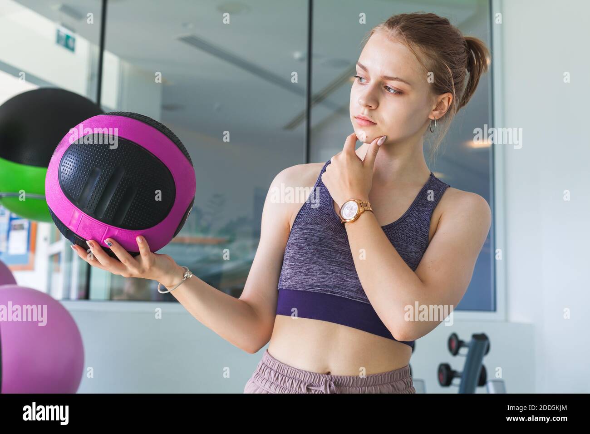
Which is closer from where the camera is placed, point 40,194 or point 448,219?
point 448,219

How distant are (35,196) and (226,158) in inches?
69.2

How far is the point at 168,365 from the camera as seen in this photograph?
302 cm

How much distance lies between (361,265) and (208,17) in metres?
3.35

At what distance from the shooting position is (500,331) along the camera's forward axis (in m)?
3.23

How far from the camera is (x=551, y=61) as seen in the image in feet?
10.1

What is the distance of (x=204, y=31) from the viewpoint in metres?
3.79

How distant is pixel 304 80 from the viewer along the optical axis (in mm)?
3729

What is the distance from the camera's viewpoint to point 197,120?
3.70 metres

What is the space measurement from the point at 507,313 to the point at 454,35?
282cm

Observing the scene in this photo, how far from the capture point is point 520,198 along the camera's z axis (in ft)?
11.1

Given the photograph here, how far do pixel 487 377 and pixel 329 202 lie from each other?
8.46 feet

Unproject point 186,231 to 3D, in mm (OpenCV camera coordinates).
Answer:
(-753, 99, 3551)

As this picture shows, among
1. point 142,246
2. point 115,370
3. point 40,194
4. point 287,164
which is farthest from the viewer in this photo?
point 287,164

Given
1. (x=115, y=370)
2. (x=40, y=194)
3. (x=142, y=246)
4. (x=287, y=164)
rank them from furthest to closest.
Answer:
(x=287, y=164) > (x=115, y=370) > (x=40, y=194) > (x=142, y=246)

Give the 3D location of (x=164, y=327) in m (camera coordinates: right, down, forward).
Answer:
(-0.78, 0.66, 3.04)

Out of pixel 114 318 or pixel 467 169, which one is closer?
pixel 114 318

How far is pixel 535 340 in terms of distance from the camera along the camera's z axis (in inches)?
126

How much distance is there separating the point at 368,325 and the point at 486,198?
9.60 feet

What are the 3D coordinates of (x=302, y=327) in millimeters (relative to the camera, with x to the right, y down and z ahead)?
(14, 213, 986)

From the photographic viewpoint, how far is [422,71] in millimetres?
1039
